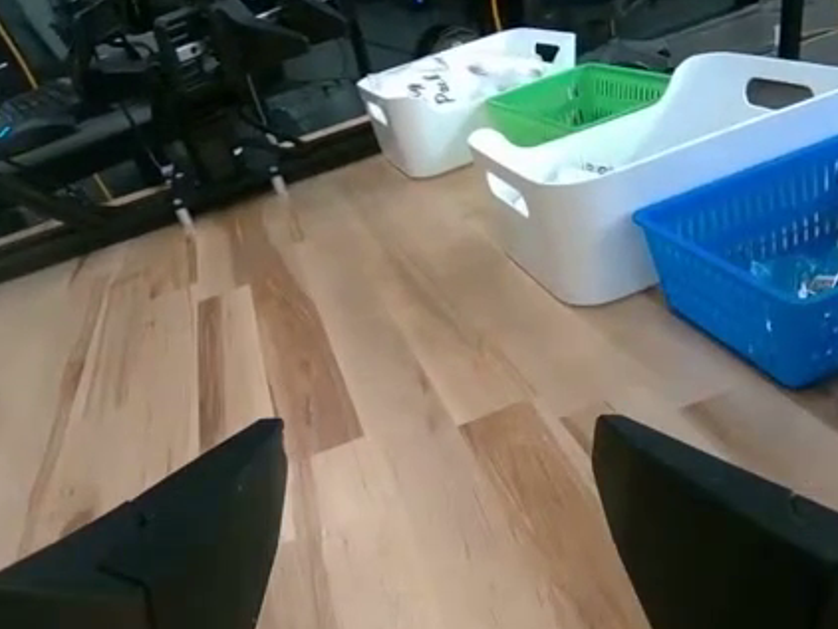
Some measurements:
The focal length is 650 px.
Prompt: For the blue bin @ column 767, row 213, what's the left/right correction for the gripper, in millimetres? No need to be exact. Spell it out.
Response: one hundred ninety-two millimetres right

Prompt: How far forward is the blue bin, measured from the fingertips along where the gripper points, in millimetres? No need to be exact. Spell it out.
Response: two hundred fifty millimetres

